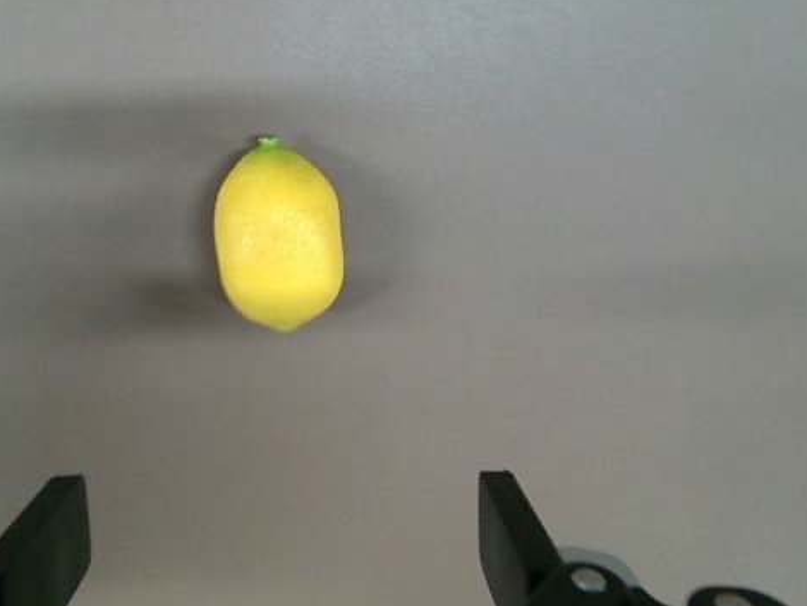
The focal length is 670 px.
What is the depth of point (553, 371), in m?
0.371
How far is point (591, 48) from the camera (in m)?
0.322
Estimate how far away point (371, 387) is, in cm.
37.1
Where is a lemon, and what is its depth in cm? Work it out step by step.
Pixel: (277, 212)
Edges: (279, 141), (279, 330)
Size in pixels = 330 - 141 = 189 px
Physical size: about 9.0 cm
Depth = focal length * physical size / size in pixels = 670 * 9.0 / 189 = 31.9 cm
